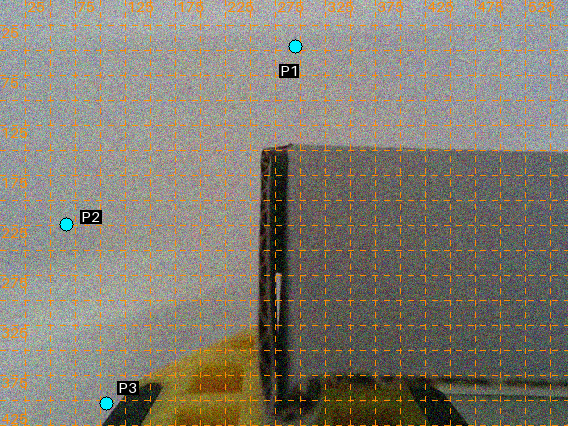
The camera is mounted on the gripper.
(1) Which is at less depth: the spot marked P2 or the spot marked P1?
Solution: The spot marked P2.
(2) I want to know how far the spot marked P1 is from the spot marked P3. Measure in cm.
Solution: 25.4 centimeters.
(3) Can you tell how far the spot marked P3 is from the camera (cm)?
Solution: 17.7 centimeters.
